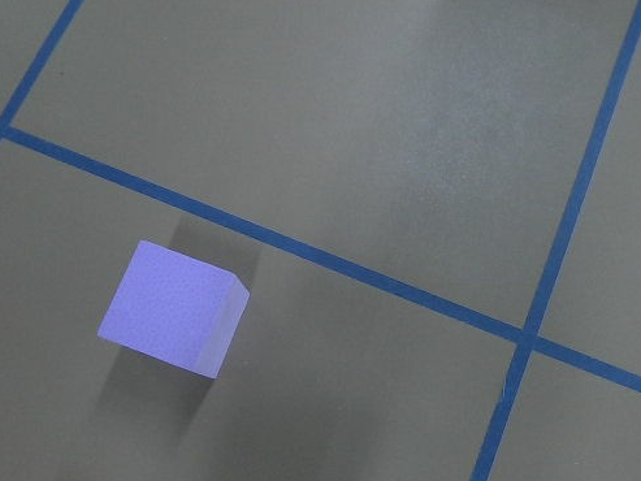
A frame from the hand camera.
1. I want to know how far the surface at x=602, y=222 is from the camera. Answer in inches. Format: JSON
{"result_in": 16.4}
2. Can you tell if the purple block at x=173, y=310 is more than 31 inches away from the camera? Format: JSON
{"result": false}
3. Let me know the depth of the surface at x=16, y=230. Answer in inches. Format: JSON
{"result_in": 16.9}
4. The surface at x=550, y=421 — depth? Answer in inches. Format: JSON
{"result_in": 15.0}
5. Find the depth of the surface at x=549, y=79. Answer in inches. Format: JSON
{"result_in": 17.6}
